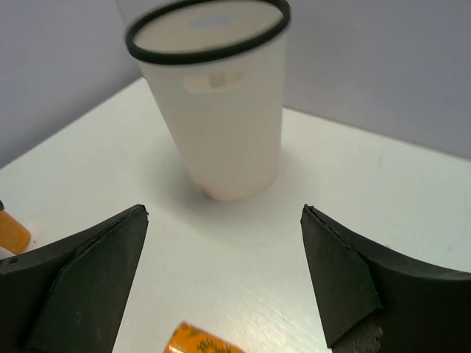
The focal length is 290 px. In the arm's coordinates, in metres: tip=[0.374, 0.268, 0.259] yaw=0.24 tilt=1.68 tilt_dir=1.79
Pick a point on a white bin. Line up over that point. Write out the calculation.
White bin: pixel (210, 55)
Spot straight below the gripper: (258, 350)
Gap right in the picture ≈ -0.017 m
Gap up in the picture ≈ 0.186 m
Picture right, in the arm's axes = (cos(yaw), sin(yaw)) = (cos(0.24), sin(0.24)) = (0.971, 0.238)
Picture up, in the arm's axes = (-sin(yaw), cos(yaw)) = (-0.238, 0.971)
Move = gap right × picture right + gap up × picture up = -0.017 × (0.971, 0.238) + 0.186 × (-0.238, 0.971) = (-0.061, 0.177) m
New position = tip + move = (0.374, 0.268) + (-0.061, 0.177) = (0.313, 0.445) m
Length of the move = √((-0.061)² + 0.177²) = 0.187 m
Lined up before moving (within 0.02 m)? 0.187 ≥ 0.02, so no
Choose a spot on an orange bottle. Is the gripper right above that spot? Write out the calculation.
Orange bottle: pixel (15, 237)
Spot straight below the gripper: (258, 350)
Gap right in the picture ≈ -0.361 m
Gap up in the picture ≈ 0.156 m
Picture right, in the arm's axes = (cos(yaw), sin(yaw)) = (cos(0.24), sin(0.24)) = (0.971, 0.238)
Picture up, in the arm's axes = (-sin(yaw), cos(yaw)) = (-0.238, 0.971)
Move = gap right × picture right + gap up × picture up = -0.361 × (0.971, 0.238) + 0.156 × (-0.238, 0.971) = (-0.388, 0.066) m
New position = tip + move = (0.374, 0.268) + (-0.388, 0.066) = (-0.014, 0.334) m
Length of the move = √((-0.388)² + 0.066²) = 0.394 m
Lined up (within 0.02 m)? 0.394 ≥ 0.02, so no
